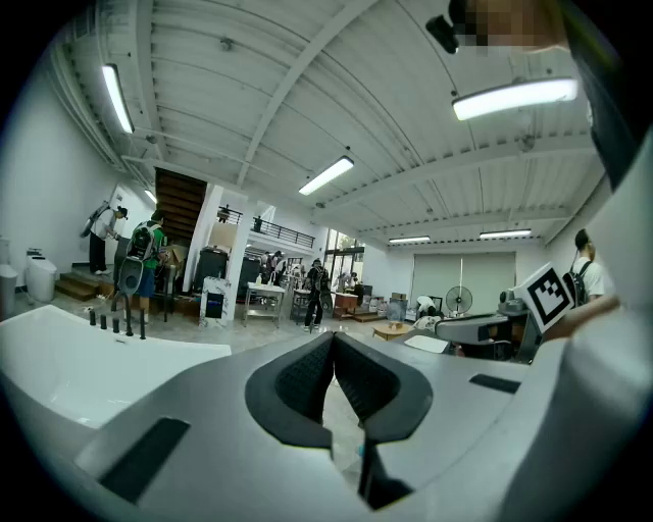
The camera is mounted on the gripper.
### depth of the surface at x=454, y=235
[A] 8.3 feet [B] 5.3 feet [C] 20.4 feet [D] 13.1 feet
[D]

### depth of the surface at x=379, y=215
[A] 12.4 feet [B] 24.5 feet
[A]

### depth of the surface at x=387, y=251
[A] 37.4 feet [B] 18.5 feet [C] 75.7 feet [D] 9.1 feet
[B]

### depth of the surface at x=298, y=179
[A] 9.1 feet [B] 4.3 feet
[A]

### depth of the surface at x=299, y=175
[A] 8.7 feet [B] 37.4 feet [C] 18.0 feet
[A]

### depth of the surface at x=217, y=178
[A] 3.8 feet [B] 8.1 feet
[B]

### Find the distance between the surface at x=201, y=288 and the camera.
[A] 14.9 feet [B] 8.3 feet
[B]

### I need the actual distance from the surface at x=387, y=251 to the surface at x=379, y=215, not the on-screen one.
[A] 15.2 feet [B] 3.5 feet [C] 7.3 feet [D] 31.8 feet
[C]

